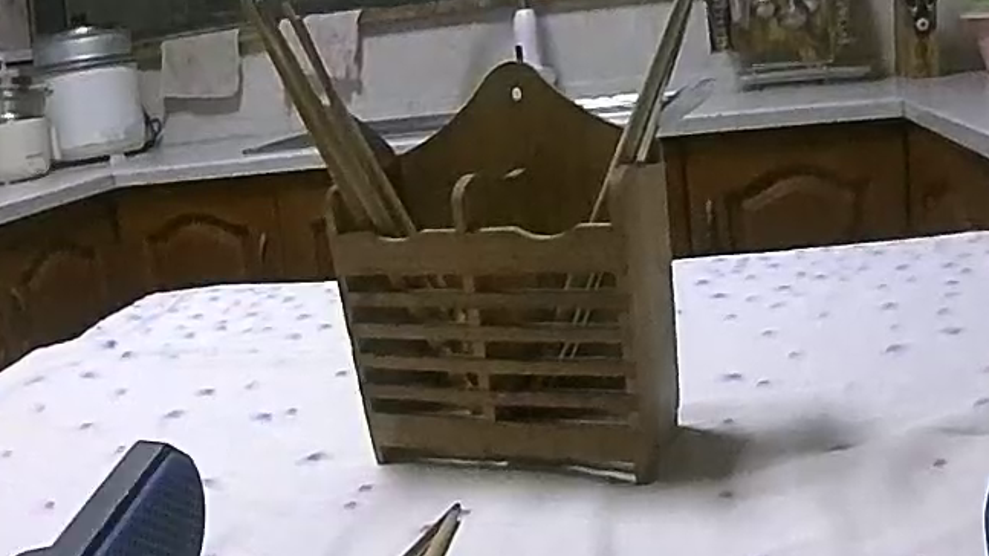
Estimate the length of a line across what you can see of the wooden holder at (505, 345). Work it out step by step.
Actual size: about 18.3 cm
Edges: (491, 73), (512, 465)
Apparent size = sqrt((512 - 491)^2 + (465 - 73)^2) = 393 px
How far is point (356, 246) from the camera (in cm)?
40.6
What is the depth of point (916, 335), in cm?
50.3
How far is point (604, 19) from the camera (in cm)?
191.9
